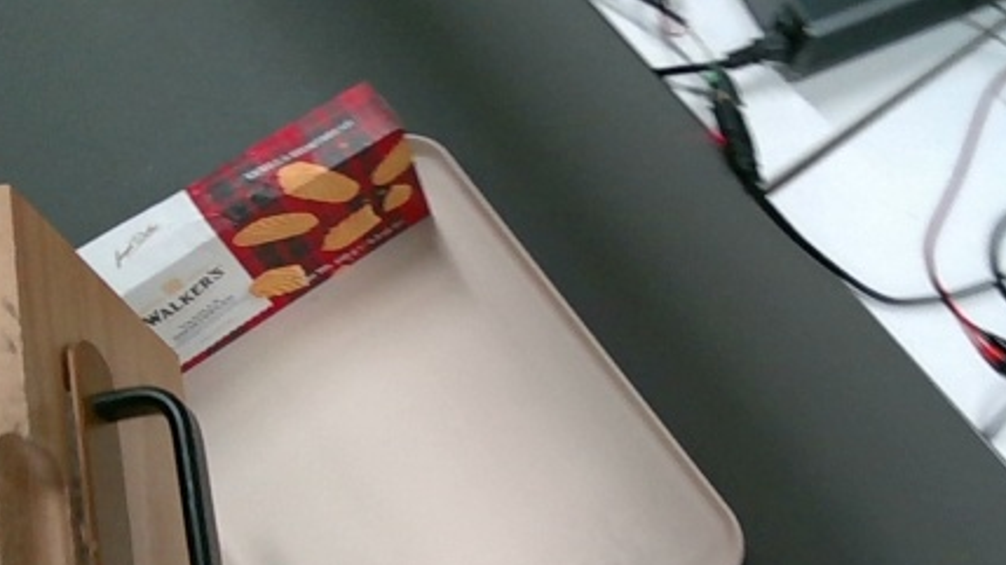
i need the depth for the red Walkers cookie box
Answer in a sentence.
The depth is 20.3 inches.
